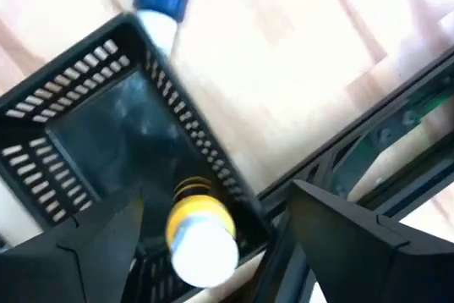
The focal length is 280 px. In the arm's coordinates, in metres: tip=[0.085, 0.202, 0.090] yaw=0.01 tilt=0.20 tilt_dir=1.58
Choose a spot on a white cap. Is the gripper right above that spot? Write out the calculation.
White cap: pixel (198, 234)
Where the gripper would land: (213, 161)
Error right in the image: about -0.010 m
Error up in the image: about -0.017 m
Image right, in the arm's axes = (cos(yaw), sin(yaw)) = (cos(0.01), sin(0.01)) = (1.000, 0.010)
Image up, in the arm's axes = (-sin(yaw), cos(yaw)) = (-0.010, 1.000)
Move = error right * image right + error up * image up = -0.010 * (1.000, 0.010) + (-0.017) * (-0.010, 1.000) = (-0.010, -0.017) m
New position = tip + move = (0.085, 0.202) + (-0.010, -0.017) = (0.075, 0.185) m
Length of the move = sqrt((-0.010)^2 + (-0.017)^2) = 0.01972 m
Lined up (within 0.02 m)? 0.01972 < 0.02, so yes
